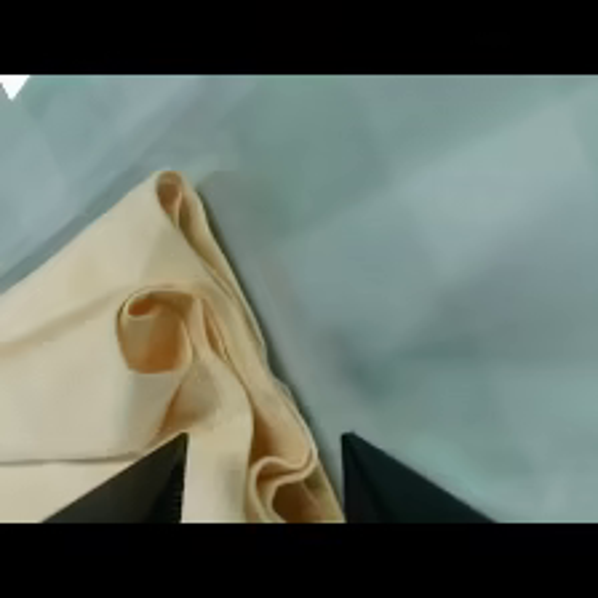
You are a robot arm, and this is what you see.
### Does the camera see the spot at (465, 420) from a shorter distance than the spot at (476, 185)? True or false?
false

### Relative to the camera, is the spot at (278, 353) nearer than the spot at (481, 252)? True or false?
false

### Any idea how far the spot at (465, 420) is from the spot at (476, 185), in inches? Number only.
2.3

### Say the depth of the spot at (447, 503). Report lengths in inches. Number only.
5.6

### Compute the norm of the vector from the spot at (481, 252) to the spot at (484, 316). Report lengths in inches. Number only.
0.6

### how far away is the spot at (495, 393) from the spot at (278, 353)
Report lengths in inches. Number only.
2.5

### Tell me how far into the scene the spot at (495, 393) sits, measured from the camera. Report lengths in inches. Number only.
5.7

